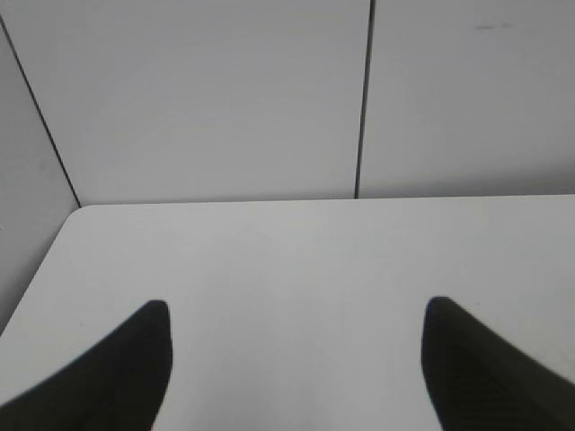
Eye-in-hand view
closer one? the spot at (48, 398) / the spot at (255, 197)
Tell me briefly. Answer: the spot at (48, 398)
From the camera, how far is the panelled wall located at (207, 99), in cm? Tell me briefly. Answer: I'd estimate 53.9 cm.
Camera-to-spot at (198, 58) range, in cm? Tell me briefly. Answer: 50.8 cm from the camera.
